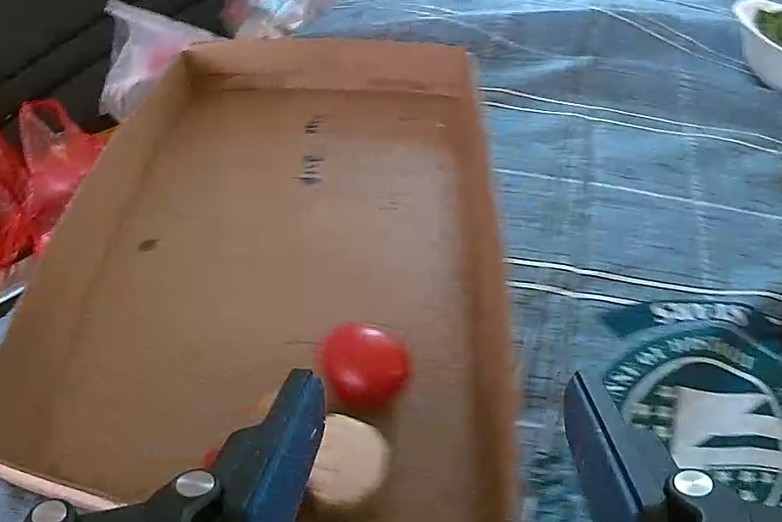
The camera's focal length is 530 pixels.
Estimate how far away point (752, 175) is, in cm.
30.6
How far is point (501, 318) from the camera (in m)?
0.201
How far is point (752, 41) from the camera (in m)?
0.374
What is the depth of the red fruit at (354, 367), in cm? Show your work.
Physical size ≈ 3.4 cm
Edge pixels: (318, 349), (401, 390)
Apparent size = √((401 - 318)² + (390 - 349)²) = 93 px
Depth = focal length · physical size / apparent size = 530 · 3.4 / 93 = 19.4 cm
